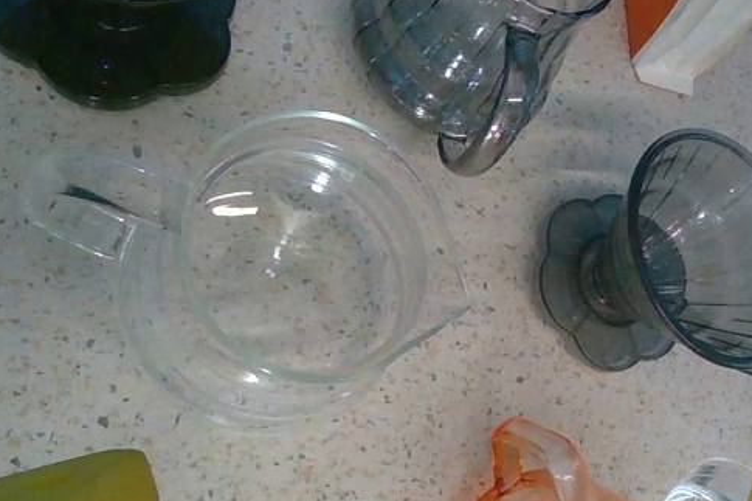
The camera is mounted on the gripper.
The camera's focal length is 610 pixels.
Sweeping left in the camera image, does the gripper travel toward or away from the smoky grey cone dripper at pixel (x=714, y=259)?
away from
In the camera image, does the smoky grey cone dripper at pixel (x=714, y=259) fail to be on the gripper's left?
yes
